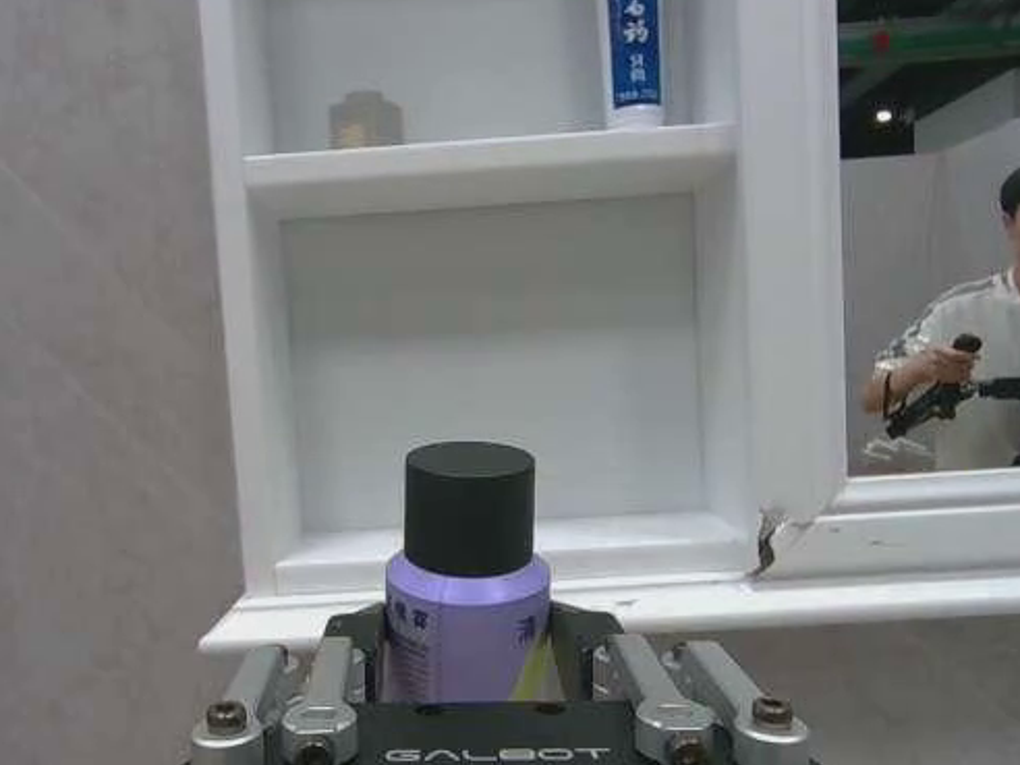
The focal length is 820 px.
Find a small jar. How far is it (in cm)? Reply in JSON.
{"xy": [365, 121], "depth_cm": 46.7}
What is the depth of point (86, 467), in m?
0.562
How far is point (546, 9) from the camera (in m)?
0.514
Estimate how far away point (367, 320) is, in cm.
53.8
